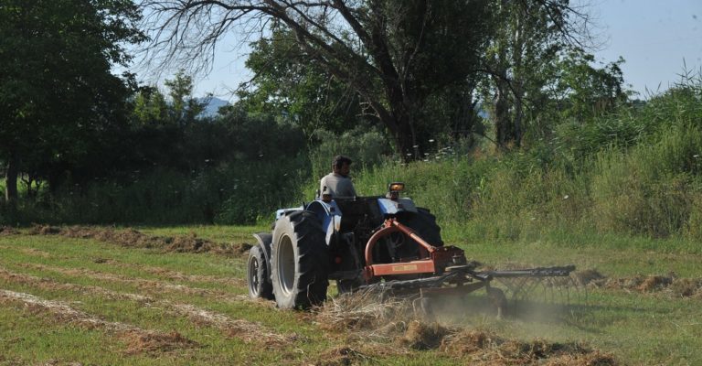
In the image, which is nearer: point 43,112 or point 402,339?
point 402,339

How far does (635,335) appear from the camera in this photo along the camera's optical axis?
757cm

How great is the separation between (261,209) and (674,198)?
43.9 feet

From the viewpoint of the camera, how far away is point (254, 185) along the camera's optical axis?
26422mm

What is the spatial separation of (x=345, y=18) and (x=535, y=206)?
8.63m

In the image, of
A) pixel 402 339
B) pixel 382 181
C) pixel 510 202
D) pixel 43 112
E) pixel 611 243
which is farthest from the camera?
pixel 43 112

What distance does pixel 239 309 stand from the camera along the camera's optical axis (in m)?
9.57

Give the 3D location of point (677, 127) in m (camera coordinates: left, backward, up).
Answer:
(-6.66, -16.97, 1.13)

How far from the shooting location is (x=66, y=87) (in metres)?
26.5

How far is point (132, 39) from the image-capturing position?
29.3 meters

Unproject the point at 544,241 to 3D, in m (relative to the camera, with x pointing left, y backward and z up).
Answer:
(-3.53, -15.20, -1.06)

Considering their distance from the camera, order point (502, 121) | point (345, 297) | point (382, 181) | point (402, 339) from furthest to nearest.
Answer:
point (502, 121) → point (382, 181) → point (345, 297) → point (402, 339)

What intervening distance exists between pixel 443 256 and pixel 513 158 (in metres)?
11.6

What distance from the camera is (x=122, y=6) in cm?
2836

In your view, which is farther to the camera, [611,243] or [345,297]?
[611,243]

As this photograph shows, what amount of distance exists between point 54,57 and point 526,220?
53.9 ft

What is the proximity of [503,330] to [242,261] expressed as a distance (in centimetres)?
803

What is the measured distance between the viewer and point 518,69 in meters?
30.8

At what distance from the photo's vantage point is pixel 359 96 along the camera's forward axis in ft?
81.4

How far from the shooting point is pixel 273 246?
10.1 meters

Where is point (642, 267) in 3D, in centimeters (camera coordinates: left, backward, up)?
(-428, -1223, -124)

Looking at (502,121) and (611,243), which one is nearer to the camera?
(611,243)

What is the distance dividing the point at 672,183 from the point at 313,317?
367 inches
